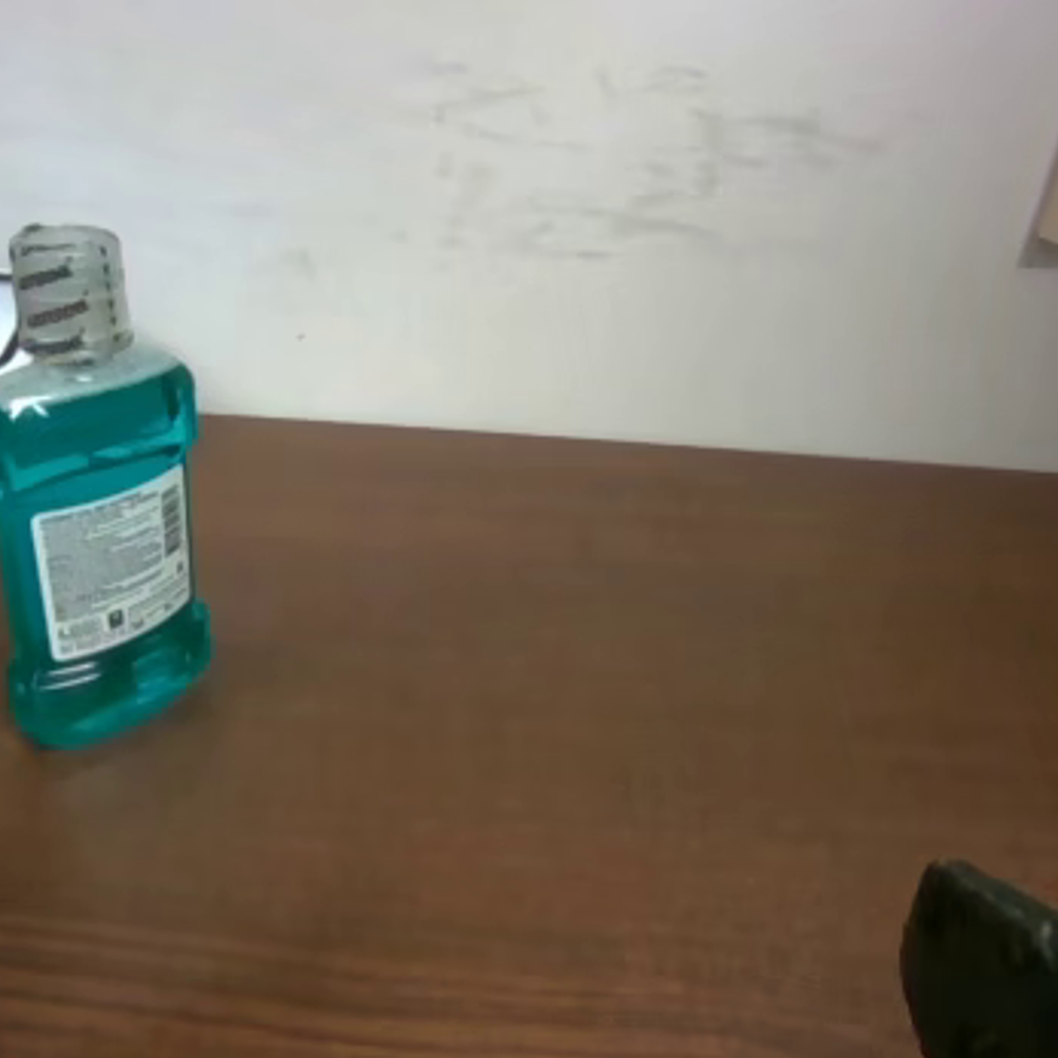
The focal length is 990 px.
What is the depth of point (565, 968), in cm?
28.7
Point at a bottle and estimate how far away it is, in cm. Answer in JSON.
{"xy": [80, 425], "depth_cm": 30.5}
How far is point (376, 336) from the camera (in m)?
0.615
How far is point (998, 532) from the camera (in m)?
0.556
